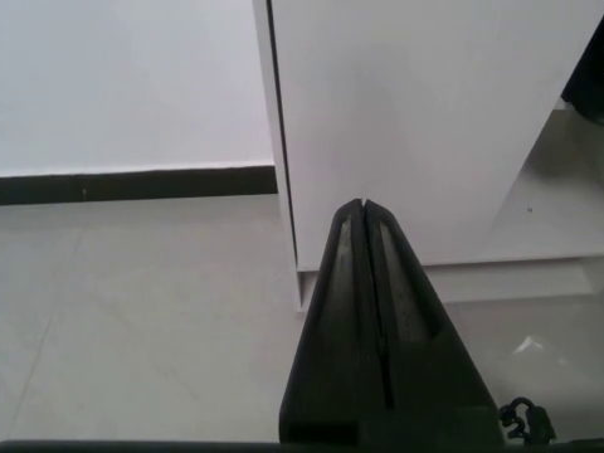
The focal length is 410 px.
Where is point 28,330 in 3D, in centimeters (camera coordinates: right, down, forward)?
(-36.4, 13.9, 56.7)

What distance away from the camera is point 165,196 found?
665 mm

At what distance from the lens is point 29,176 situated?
632 mm

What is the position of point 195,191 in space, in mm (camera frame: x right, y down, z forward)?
(-166, -54, 659)

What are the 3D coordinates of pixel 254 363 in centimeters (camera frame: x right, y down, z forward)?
(-6.0, 17.5, 53.0)

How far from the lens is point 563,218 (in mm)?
486

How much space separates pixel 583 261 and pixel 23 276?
805mm

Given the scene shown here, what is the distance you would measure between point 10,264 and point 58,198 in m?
0.116

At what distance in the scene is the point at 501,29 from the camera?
0.830 ft

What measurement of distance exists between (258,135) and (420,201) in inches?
11.30

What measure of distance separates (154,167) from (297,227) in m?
0.324

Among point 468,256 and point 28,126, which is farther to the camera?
point 28,126

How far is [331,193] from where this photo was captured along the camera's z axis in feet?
1.207

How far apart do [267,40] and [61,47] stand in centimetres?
36.1

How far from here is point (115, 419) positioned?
0.499 metres

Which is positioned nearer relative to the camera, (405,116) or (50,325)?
(405,116)

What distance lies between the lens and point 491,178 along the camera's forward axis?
0.360m

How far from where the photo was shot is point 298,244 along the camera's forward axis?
0.429 m

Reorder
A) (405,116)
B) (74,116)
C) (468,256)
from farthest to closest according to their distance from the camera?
(74,116), (468,256), (405,116)

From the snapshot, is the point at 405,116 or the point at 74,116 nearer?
the point at 405,116

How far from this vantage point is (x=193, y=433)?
19.13 inches

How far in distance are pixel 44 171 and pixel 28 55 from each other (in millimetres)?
186

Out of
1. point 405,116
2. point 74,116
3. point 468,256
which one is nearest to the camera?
point 405,116
